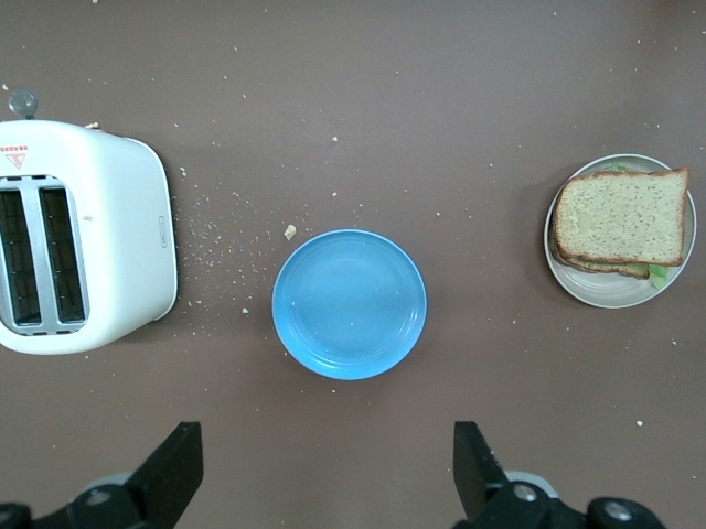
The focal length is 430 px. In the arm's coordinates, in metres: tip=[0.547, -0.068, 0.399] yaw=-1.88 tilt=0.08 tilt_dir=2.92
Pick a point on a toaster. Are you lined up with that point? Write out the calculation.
Toaster: at (89, 254)
Going straight down, the gripper lands at: (346, 265)
Error right in the picture ≈ -0.234 m
Error up in the picture ≈ 0.041 m
Picture right, in the arm's axes = (cos(yaw), sin(yaw)) = (cos(-1.88), sin(-1.88)) = (-0.304, -0.953)
Picture up, in the arm's axes = (-sin(yaw), cos(yaw)) = (0.953, -0.304)
Move = error right * picture right + error up * picture up = -0.234 * (-0.304, -0.953) + 0.041 * (0.953, -0.304) = (0.110, 0.211) m
Goal = tip + move = (0.547, -0.068) + (0.110, 0.211) = (0.657, 0.143) m
Distance to move = sqrt(0.110^2 + 0.211^2) = 0.238 m
Lined up (within 0.02 m)? 0.238 >= 0.02, so no
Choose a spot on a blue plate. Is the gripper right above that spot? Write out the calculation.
Blue plate: at (349, 297)
Going straight down, the gripper lands at: (346, 265)
Error right in the picture ≈ 0.002 m
Error up in the picture ≈ -0.042 m
Picture right, in the arm's axes = (cos(yaw), sin(yaw)) = (cos(-1.88), sin(-1.88)) = (-0.304, -0.953)
Picture up, in the arm's axes = (-sin(yaw), cos(yaw)) = (0.953, -0.304)
Move = error right * picture right + error up * picture up = 0.002 * (-0.304, -0.953) + (-0.042) * (0.953, -0.304) = (-0.041, 0.011) m
Goal = tip + move = (0.547, -0.068) + (-0.041, 0.011) = (0.506, -0.057) m
Distance to move = sqrt((-0.041)^2 + 0.011^2) = 0.042 m
Lined up (within 0.02 m)? 0.042 >= 0.02, so no
